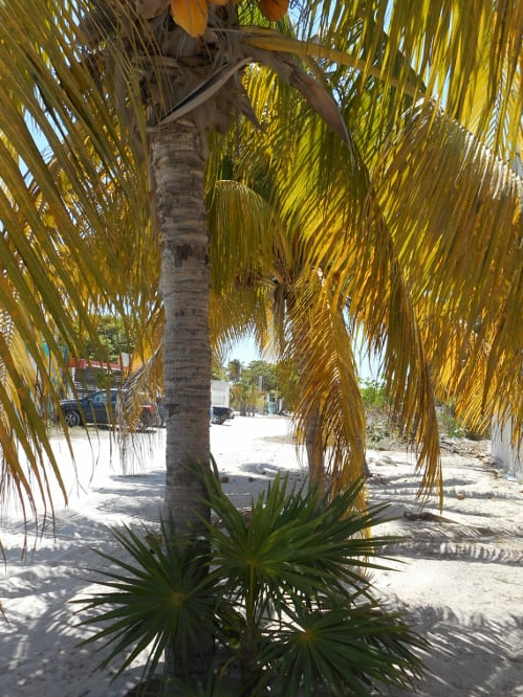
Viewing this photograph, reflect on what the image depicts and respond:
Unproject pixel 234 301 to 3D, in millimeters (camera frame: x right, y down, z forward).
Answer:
(-359, -616, 8284)

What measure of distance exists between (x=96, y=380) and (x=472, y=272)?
2.17m

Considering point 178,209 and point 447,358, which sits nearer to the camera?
point 178,209

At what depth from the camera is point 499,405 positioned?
371 cm

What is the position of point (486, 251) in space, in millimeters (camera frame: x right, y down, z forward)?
(1109, -476, 3050)

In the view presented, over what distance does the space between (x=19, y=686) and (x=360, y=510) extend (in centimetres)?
287

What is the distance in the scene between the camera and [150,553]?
316cm

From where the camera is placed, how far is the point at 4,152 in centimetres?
135

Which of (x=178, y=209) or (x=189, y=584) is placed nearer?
(x=189, y=584)

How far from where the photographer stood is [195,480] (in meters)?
3.52

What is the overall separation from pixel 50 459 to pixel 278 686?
6.67 ft

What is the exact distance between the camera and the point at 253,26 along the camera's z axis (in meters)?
3.58

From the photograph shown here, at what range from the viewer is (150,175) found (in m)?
3.88

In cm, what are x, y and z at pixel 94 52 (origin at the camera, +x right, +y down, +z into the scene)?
(-83, -147, 317)

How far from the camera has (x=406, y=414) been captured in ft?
14.8

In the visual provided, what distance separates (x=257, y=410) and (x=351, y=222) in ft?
191

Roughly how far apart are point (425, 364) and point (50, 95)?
349 cm

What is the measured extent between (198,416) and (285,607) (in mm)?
1226

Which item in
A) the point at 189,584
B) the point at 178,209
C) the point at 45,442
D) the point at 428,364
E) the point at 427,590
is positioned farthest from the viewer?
the point at 427,590

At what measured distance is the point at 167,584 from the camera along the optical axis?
9.77 ft

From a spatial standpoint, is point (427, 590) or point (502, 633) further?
point (427, 590)

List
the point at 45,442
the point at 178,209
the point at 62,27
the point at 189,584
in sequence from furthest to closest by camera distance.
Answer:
the point at 178,209
the point at 189,584
the point at 62,27
the point at 45,442

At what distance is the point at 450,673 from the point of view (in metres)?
4.39
